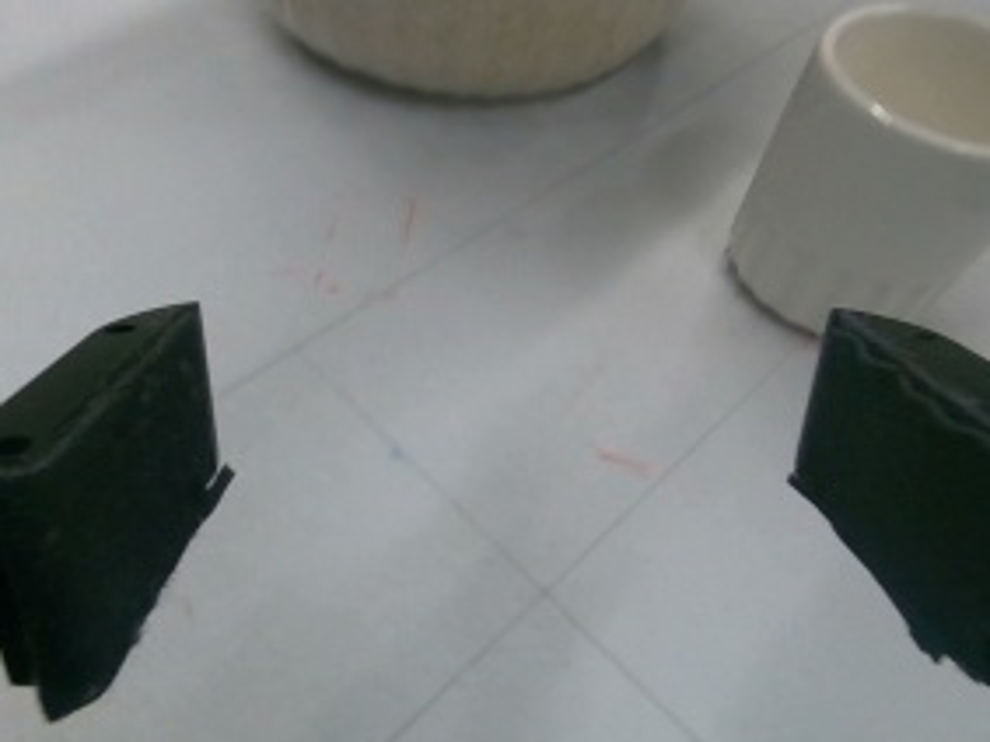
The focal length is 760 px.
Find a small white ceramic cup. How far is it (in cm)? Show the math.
Pixel: (904, 218)
Edge pixels: (800, 81), (986, 246)
Apparent size = √((986 − 800)² + (246 − 81)²) = 249 px
Actual size ≈ 6.1 cm
Depth = focal length × actual size ÷ apparent size = 760 × 6.1 ÷ 249 = 18.6 cm
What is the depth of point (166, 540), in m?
0.09
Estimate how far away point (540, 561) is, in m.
0.18
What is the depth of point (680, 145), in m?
0.26
